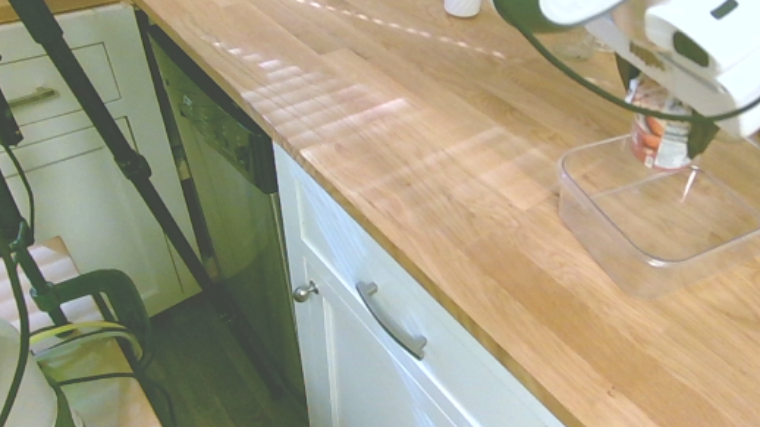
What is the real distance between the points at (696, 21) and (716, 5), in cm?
1.9
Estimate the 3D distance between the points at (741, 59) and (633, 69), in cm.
16.2
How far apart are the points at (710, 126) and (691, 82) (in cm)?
7.3
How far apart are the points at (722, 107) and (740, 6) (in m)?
0.085
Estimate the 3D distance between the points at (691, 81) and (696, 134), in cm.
8.0
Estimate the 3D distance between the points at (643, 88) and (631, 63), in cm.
4.8
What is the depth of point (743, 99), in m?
0.417
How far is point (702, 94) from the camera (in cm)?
46.4
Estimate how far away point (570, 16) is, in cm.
36.6
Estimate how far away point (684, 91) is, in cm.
48.4
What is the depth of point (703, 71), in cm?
44.7
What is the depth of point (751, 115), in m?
0.433
